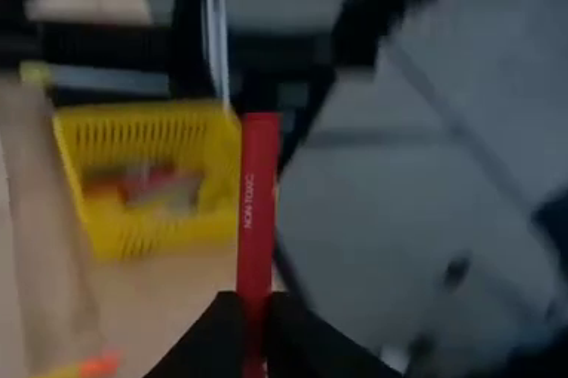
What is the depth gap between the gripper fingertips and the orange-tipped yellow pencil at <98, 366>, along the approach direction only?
about 169 millimetres
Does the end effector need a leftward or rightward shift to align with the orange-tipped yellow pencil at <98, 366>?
left
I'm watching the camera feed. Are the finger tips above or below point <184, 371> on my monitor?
above
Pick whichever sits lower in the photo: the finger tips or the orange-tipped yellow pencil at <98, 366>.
the orange-tipped yellow pencil at <98, 366>
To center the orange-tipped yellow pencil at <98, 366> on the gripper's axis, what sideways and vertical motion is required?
87 millimetres left / 133 millimetres down
